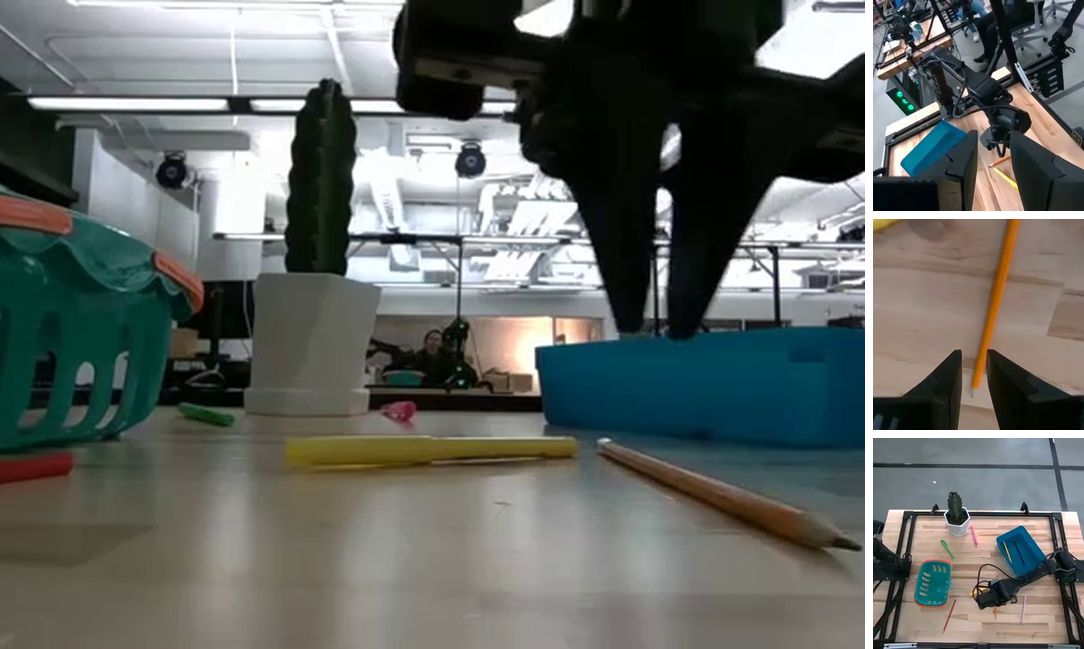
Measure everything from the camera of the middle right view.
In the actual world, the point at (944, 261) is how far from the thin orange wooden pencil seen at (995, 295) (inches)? 1.7
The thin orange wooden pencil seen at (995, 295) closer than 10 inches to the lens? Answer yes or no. Yes.
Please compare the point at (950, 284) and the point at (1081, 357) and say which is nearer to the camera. point at (950, 284)
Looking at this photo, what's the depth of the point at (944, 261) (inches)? 5.4
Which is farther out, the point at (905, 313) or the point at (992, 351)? point at (905, 313)
